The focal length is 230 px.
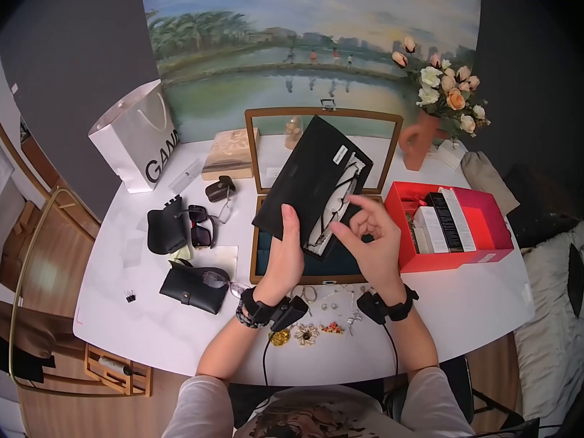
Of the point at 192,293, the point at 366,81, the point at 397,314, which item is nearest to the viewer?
the point at 397,314

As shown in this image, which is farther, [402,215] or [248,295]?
[402,215]

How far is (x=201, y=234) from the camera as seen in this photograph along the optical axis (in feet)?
1.932

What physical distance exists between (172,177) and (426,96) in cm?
87.0

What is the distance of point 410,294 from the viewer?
1.019ft

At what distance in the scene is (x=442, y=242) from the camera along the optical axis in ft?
1.457

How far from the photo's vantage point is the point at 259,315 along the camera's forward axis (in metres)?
0.298

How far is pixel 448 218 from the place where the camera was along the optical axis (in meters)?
0.484

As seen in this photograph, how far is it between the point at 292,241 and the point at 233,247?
33.5cm

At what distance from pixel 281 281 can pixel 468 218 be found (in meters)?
0.557

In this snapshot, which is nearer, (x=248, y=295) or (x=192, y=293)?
(x=248, y=295)

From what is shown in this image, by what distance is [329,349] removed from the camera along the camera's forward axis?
16.14 inches

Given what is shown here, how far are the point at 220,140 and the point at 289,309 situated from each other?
2.281ft

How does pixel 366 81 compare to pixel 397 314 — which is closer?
pixel 397 314

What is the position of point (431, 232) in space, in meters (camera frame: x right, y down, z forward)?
(0.333, 0.027, 0.459)

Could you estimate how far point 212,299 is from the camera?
463mm

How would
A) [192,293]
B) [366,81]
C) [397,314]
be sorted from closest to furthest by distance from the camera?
1. [397,314]
2. [192,293]
3. [366,81]

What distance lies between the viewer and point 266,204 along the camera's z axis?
0.269 m

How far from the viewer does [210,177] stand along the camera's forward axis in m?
0.712

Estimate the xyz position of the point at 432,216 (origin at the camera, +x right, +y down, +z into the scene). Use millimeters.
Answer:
(355, -9, 485)

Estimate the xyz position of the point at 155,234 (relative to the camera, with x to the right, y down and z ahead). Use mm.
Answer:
(-392, 40, 560)

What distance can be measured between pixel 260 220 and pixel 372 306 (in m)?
0.237

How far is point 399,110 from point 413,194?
1.335ft
